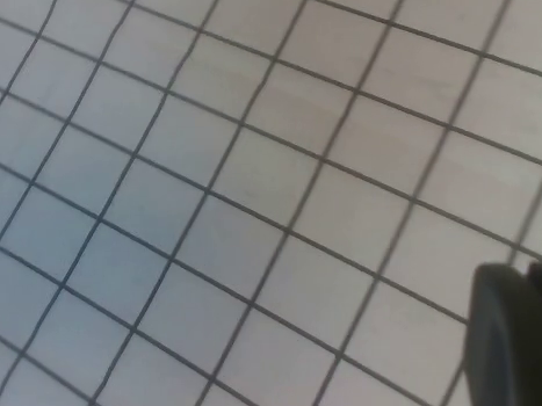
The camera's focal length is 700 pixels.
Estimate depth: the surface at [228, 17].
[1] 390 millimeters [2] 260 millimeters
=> [1] 390 millimeters
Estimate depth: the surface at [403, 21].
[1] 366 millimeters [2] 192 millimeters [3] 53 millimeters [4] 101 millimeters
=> [1] 366 millimeters
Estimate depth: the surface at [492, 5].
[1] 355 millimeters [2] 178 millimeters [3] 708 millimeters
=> [1] 355 millimeters
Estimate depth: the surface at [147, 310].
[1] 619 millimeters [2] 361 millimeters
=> [2] 361 millimeters
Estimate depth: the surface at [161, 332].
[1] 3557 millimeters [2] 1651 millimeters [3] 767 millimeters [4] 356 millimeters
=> [4] 356 millimeters
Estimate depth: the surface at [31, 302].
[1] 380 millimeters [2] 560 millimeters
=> [1] 380 millimeters
